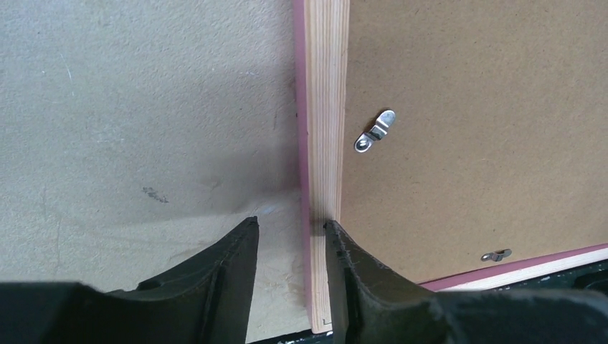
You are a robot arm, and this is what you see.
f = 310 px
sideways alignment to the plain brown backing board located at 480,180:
10.5 centimeters right
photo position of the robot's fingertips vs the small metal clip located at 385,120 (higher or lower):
lower
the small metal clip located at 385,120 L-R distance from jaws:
4.3 centimeters right
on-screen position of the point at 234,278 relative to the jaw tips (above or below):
below
